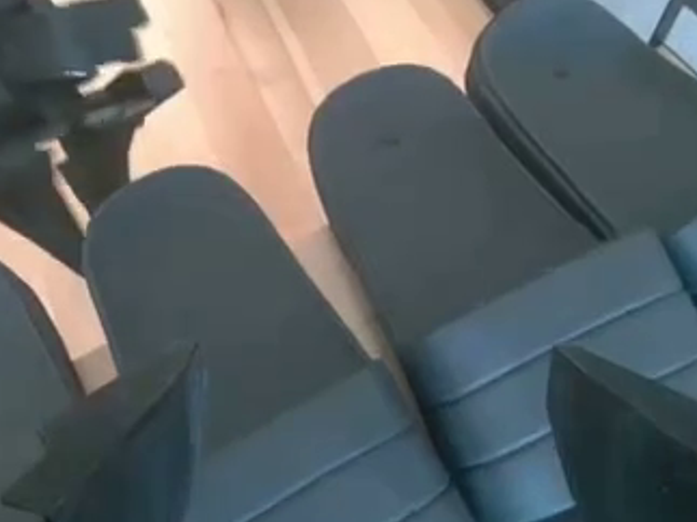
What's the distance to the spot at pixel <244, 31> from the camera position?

55.2 centimeters

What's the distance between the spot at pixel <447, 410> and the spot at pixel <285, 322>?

6.5 centimeters

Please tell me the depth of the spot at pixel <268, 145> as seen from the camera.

49.9 centimeters

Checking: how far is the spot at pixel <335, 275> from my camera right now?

28.4 centimeters

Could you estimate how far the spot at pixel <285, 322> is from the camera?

24.8 centimeters

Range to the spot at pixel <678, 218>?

24.1 centimeters

